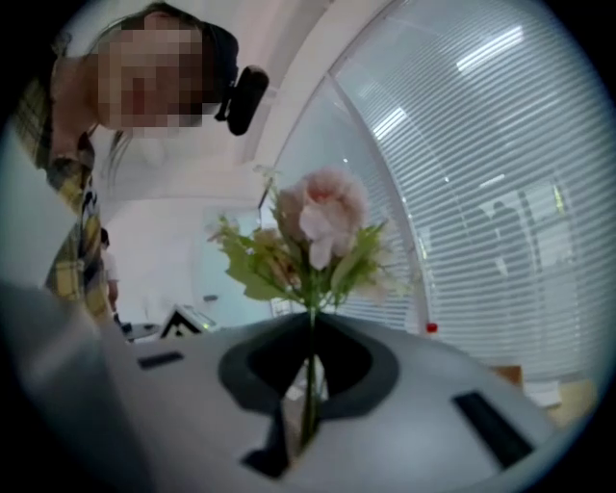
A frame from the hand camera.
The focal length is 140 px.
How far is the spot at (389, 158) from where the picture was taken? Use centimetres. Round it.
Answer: 45 centimetres
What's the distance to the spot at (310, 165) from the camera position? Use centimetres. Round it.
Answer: 90 centimetres
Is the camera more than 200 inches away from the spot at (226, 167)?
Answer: No
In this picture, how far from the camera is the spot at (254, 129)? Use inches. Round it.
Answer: 77 inches
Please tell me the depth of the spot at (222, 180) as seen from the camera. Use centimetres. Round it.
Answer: 225 centimetres
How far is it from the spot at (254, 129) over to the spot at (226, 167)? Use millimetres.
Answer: 891 millimetres
